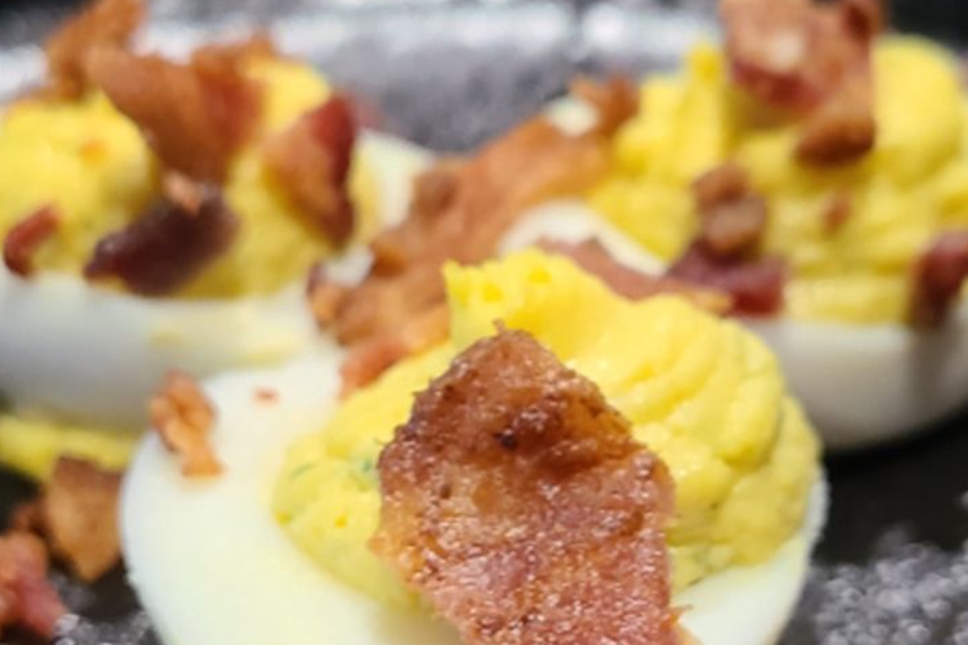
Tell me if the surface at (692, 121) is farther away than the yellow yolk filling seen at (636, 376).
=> yes
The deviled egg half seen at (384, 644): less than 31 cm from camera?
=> yes
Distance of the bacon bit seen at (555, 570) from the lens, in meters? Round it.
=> 0.15 m
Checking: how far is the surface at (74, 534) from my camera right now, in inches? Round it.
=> 7 in
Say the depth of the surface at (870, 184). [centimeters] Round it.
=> 19 cm
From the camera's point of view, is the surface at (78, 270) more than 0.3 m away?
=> no
